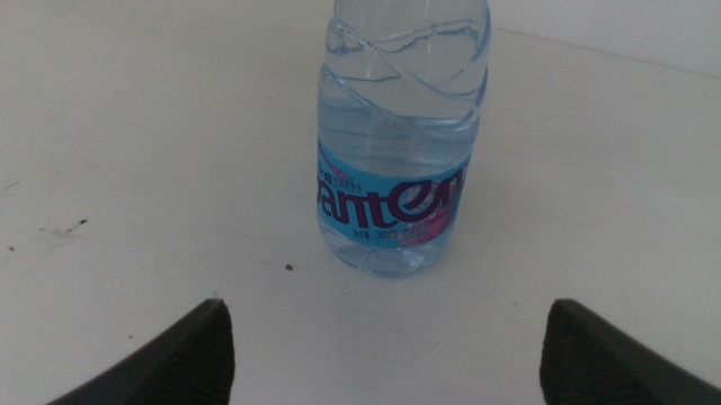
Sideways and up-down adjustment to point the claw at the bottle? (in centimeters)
1.2 cm right and 1.6 cm up, roughly.
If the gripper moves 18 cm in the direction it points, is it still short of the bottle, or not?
No
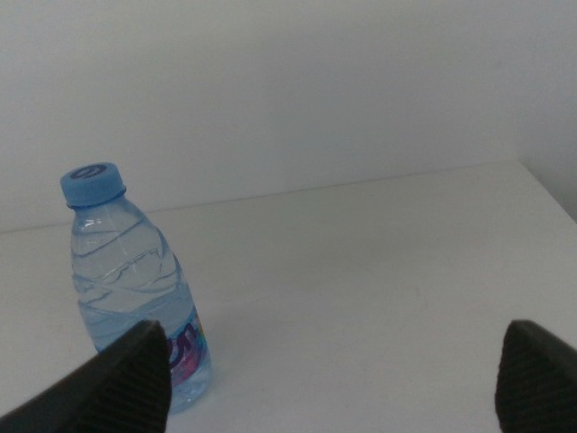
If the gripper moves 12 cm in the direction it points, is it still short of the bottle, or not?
Yes
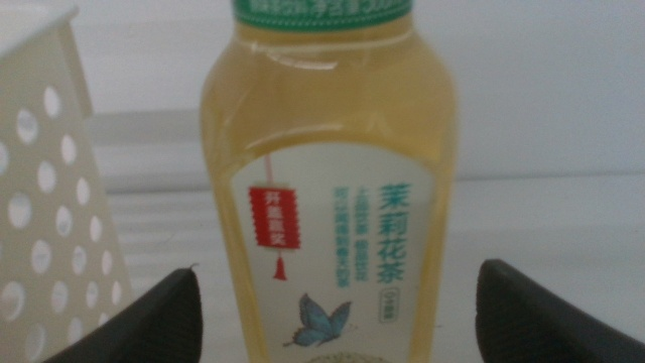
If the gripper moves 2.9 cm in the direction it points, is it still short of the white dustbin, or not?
No
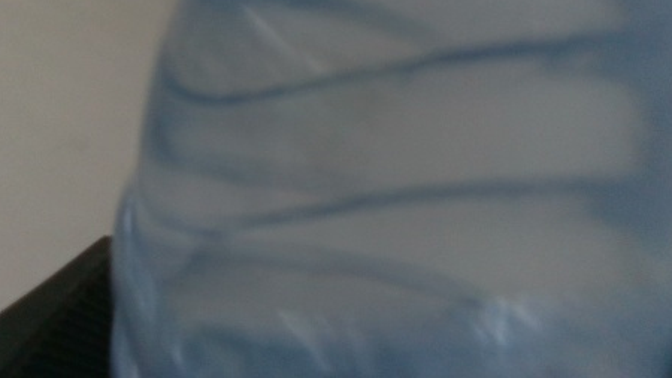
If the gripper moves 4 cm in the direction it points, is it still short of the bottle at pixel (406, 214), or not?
Yes
